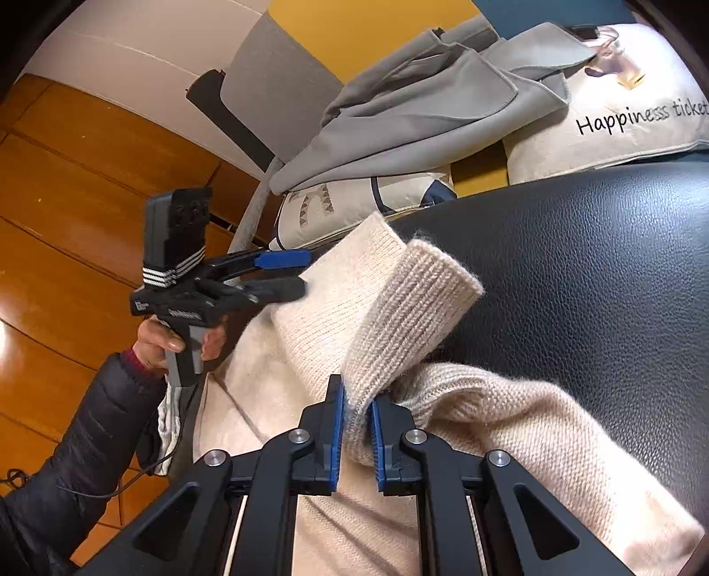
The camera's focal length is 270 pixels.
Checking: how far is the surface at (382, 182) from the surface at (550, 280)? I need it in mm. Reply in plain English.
The 3D distance between the surface at (382, 182) and the surface at (550, 280) comes to 383 millimetres.
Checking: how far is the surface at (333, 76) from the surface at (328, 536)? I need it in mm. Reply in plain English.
The 3D distance between the surface at (333, 76) and the surface at (328, 536) comes to 772 millimetres.
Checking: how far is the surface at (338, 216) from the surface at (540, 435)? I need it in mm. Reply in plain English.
The 3D distance between the surface at (338, 216) and the surface at (540, 435) comes to 492 millimetres.
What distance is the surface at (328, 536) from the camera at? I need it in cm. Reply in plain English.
The surface at (328, 536) is at a depth of 10.8 centimetres.
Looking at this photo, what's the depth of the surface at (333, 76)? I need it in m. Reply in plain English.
The surface at (333, 76) is at a depth of 0.473 metres.
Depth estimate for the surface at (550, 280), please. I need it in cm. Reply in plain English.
The surface at (550, 280) sits 10.2 centimetres from the camera.
